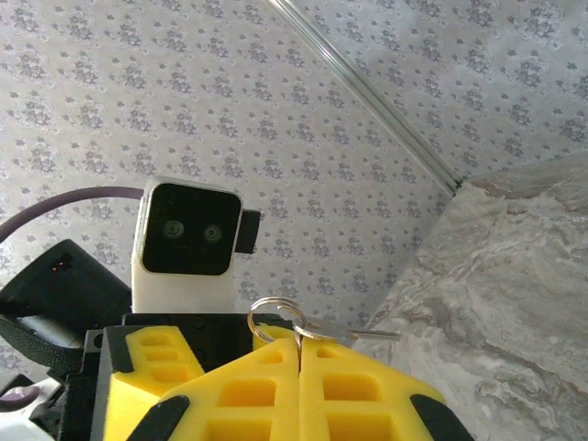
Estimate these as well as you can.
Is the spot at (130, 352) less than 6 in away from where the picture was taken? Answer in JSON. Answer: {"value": true}
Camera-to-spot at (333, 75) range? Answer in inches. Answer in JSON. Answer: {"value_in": 33.3}
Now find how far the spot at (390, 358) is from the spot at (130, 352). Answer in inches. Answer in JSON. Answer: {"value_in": 22.9}
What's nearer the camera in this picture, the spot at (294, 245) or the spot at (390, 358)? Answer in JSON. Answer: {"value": "spot at (390, 358)"}
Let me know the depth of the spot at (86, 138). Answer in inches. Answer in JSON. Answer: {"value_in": 26.7}
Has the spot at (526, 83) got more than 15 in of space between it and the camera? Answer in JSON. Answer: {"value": true}
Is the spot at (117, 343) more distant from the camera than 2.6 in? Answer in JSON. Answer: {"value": true}
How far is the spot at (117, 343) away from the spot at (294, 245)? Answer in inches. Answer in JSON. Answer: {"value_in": 26.5}
